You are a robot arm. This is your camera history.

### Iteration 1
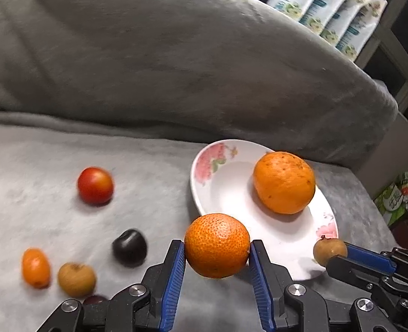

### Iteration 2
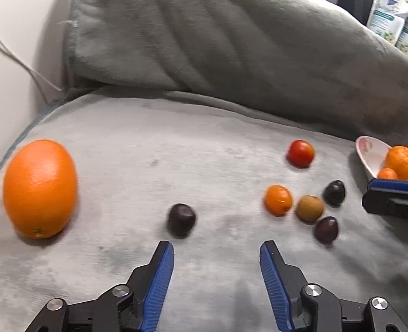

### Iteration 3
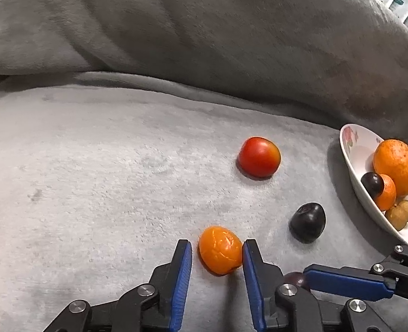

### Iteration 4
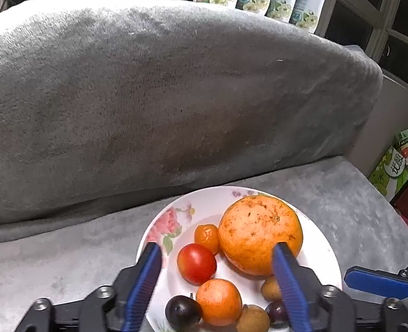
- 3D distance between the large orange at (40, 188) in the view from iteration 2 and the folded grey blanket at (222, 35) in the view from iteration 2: 0.259 m.
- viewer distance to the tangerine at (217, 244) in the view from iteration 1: 0.106 m.
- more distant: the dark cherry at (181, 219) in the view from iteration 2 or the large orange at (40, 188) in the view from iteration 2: The dark cherry.
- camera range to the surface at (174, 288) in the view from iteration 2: 0.134 m.
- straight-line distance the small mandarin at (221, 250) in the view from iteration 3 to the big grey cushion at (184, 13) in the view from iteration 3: 0.188 m.
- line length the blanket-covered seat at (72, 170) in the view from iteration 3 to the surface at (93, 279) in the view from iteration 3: 0.076 m.
